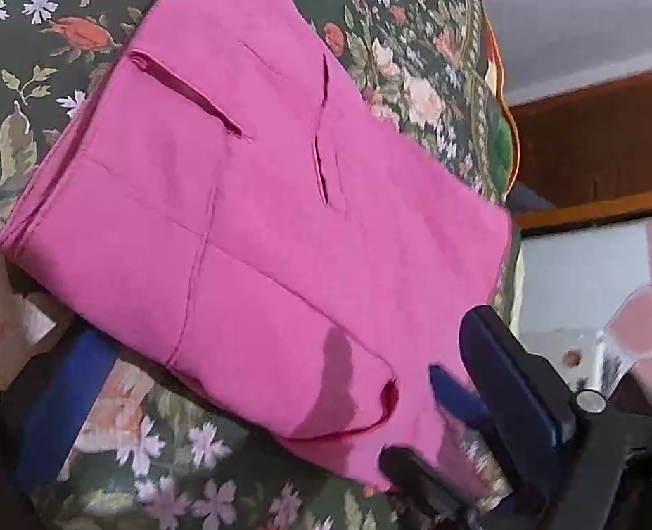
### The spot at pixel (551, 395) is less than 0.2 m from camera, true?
Yes

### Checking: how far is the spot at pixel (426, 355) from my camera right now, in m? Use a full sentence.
Along the camera's viewing axis, the spot at pixel (426, 355) is 0.245 m out.

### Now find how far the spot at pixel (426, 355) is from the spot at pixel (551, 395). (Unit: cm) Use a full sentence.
The real-world distance between the spot at pixel (551, 395) and the spot at pixel (426, 355) is approximately 16.9 cm.

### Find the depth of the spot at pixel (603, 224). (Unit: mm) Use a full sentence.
The distance from the camera to the spot at pixel (603, 224) is 1217 mm.

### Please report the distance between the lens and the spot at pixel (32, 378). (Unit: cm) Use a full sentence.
The range from the camera to the spot at pixel (32, 378) is 7.3 cm.

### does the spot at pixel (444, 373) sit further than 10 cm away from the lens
Yes

